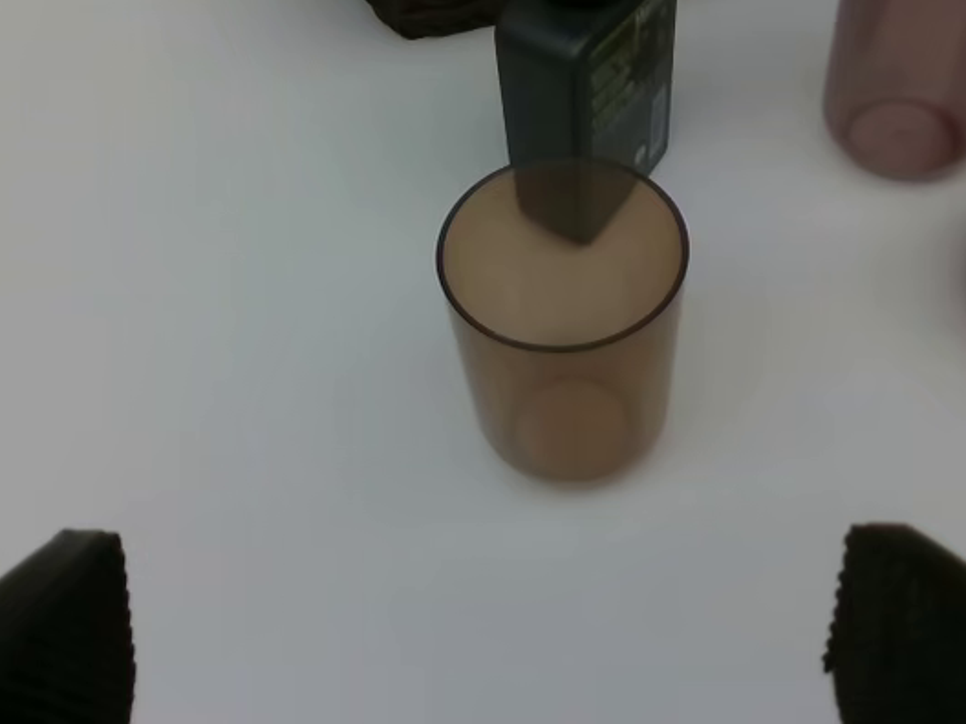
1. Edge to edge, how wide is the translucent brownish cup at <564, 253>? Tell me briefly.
Side to side, the width of the translucent brownish cup at <564, 253> is about 2.5in.
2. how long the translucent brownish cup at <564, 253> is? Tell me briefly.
The span of the translucent brownish cup at <564, 253> along its longest direction is 4.1in.
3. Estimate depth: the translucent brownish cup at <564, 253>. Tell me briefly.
The distance from the camera to the translucent brownish cup at <564, 253> is 14.5in.
